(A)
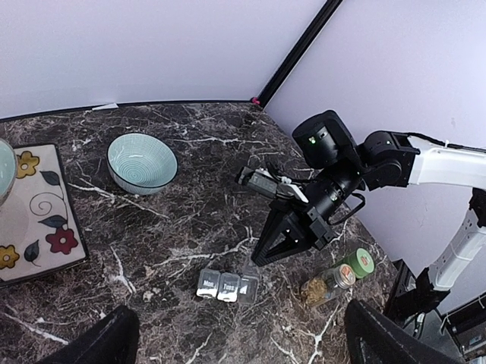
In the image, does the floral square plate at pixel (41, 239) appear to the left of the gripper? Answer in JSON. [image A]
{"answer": true}
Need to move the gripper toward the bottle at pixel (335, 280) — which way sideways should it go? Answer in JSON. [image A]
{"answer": "right"}
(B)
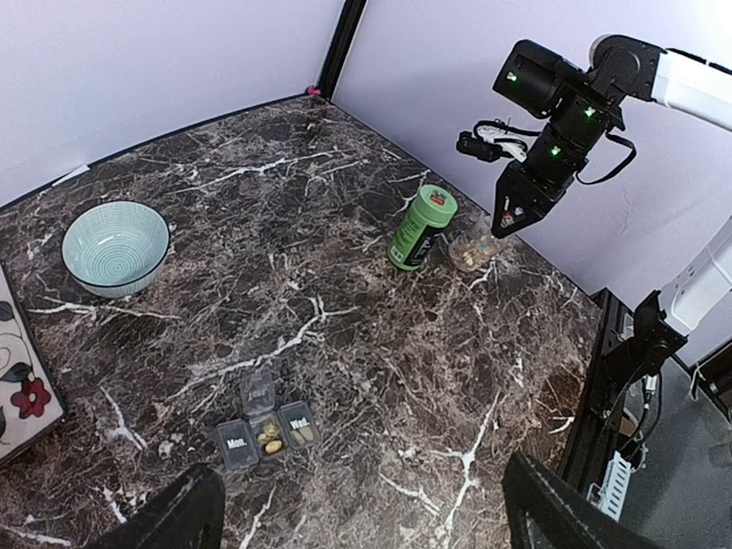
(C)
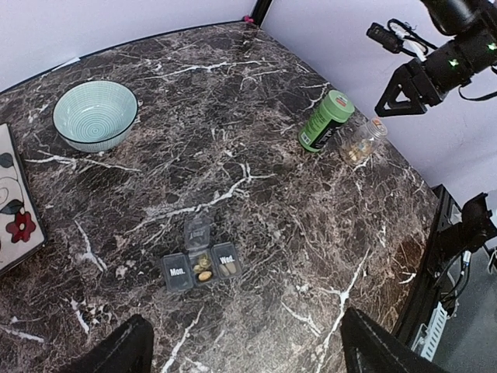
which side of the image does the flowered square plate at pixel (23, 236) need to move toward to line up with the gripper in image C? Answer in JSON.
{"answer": "right"}
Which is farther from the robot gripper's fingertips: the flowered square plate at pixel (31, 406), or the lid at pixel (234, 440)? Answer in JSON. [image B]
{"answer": "flowered square plate"}
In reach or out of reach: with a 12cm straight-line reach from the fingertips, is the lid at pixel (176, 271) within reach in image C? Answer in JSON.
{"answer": false}
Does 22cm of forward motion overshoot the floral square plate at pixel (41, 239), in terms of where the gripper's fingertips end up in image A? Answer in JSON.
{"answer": true}
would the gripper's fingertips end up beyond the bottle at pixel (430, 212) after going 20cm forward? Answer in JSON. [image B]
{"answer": false}
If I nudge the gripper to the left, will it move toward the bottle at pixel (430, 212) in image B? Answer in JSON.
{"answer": false}
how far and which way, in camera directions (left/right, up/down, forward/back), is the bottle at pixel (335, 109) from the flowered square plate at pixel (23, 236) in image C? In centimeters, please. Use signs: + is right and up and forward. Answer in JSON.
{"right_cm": 38.4, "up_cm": 17.2, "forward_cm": 14.6}
